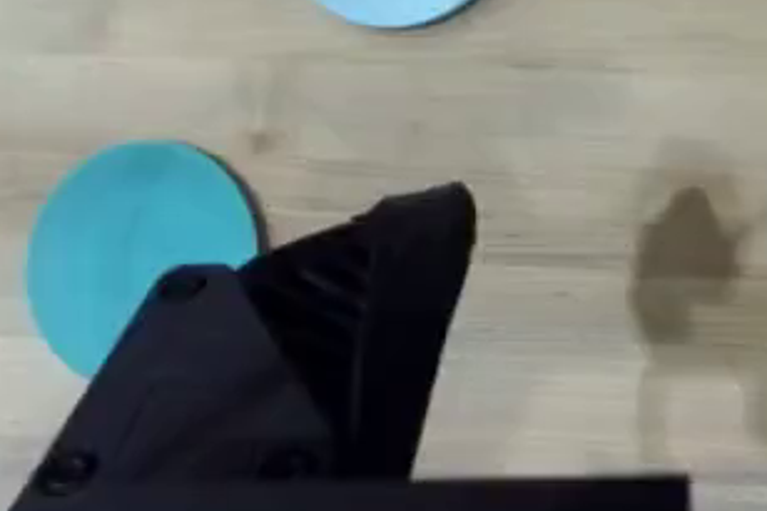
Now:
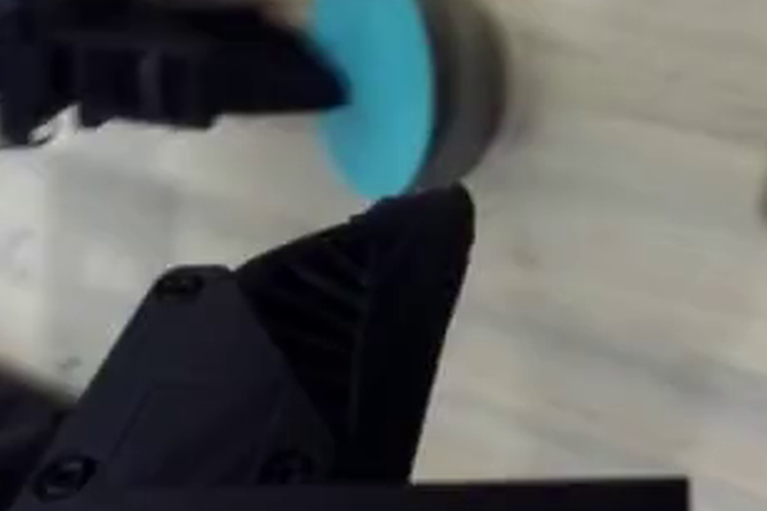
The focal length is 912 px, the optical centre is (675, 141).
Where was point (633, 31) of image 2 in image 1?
[399, 174]
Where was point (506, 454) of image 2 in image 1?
out of view
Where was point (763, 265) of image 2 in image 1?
[545, 369]
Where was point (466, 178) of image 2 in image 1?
hidden
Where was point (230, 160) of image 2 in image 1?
out of view
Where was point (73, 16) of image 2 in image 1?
out of view
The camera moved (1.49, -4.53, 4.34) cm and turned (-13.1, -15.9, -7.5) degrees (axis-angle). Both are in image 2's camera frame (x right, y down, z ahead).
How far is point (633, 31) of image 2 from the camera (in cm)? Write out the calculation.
In image 1: (399, 174)
Lens distortion: small
With the camera's turn undone = (399, 174) rotated by (13.1, 15.9, 7.5) degrees = (669, -54)
Shift in y = -54 - 31 = -85 px
Pixels from centre = -54 - 141 = -195 px
Depth = (focal length * move down - pixels from centre * move ahead) / shift = (912 * (-4.53) - (-195) * 4.34) / (-85) = (-4131.36 - (-846.3)) / (-85) = -3285.06 / (-85) = 38.6 cm
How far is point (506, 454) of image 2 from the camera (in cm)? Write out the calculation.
In image 1: out of view, so can't triangulate
Estimated depth: about 43.2 cm
